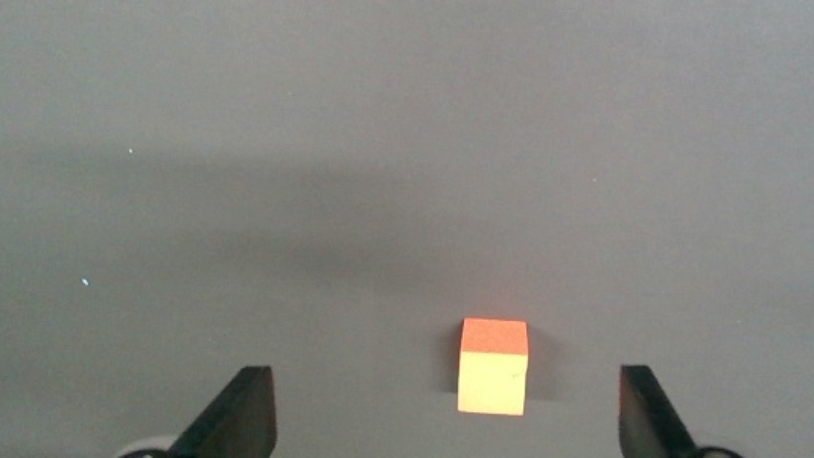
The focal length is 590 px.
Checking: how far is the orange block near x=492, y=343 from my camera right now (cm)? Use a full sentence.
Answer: The camera sees the orange block near x=492, y=343 at a depth of 53.0 cm.
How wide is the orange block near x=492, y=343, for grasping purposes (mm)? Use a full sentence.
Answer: From the image, the width of the orange block near x=492, y=343 is estimated at 57 mm.
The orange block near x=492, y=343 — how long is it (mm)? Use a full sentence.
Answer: Measured along its longest side, the orange block near x=492, y=343 is about 83 mm.
